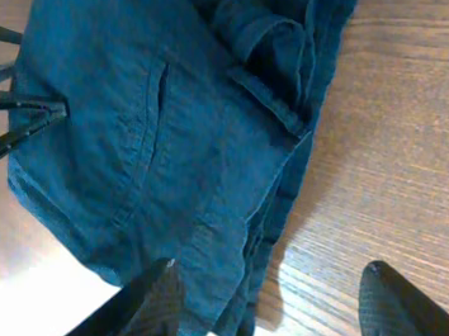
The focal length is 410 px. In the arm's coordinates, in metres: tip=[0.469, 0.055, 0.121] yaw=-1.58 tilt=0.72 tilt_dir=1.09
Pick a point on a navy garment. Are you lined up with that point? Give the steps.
Navy garment: pixel (192, 9)
Where the gripper would land if it went straight down: (437, 176)
Error right in the picture ≈ -0.140 m
Error up in the picture ≈ 0.088 m
Picture right, in the arm's axes = (cos(yaw), sin(yaw)) = (cos(-1.58), sin(-1.58)) = (-0.009, -1.000)
Picture up, in the arm's axes = (-sin(yaw), cos(yaw)) = (1.000, -0.009)
Move = error right × picture right + error up × picture up = -0.140 × (-0.009, -1.000) + 0.088 × (1.000, -0.009) = (0.089, 0.139) m
Target = tip + move = (0.469, 0.055) + (0.089, 0.139) = (0.558, 0.194) m
Distance to move = √(0.089² + 0.139²) = 0.165 m
Lined up (within 0.02 m)? 0.165 ≥ 0.02, so no
